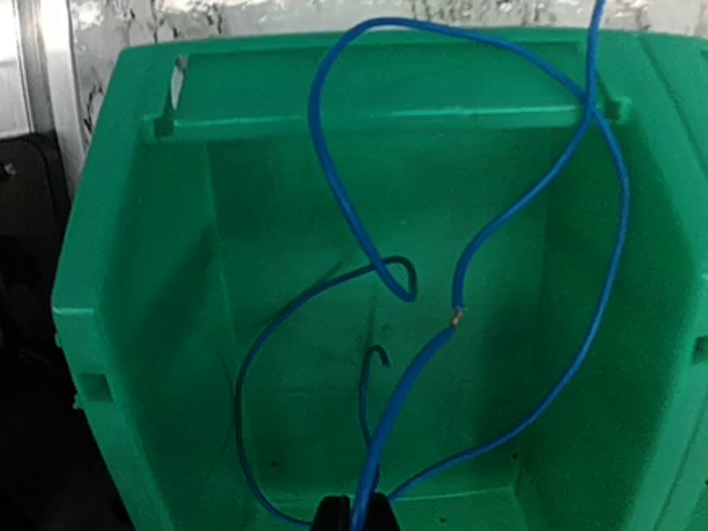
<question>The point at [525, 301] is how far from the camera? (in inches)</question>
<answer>6.8 inches</answer>
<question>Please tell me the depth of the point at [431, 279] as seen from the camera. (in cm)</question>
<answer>16.9 centimetres</answer>
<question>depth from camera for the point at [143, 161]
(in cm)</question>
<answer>10.3 centimetres</answer>
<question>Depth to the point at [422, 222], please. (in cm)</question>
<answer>16.1 centimetres</answer>
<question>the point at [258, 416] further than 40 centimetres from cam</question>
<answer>no</answer>
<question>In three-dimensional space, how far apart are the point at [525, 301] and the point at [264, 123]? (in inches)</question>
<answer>4.1 inches</answer>
